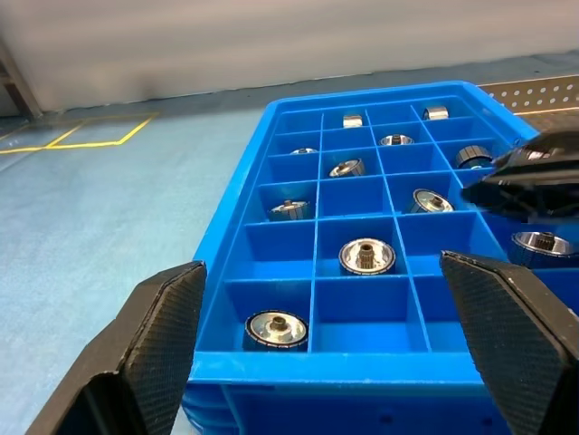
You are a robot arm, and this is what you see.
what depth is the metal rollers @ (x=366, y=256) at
around 224 millimeters
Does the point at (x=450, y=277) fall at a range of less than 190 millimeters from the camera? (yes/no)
yes
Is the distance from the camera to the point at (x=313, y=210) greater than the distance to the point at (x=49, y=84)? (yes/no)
no
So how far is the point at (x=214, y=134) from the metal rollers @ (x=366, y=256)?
around 393 millimeters
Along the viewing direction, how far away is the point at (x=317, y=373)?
around 131 millimeters
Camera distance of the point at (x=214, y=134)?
around 547 millimeters
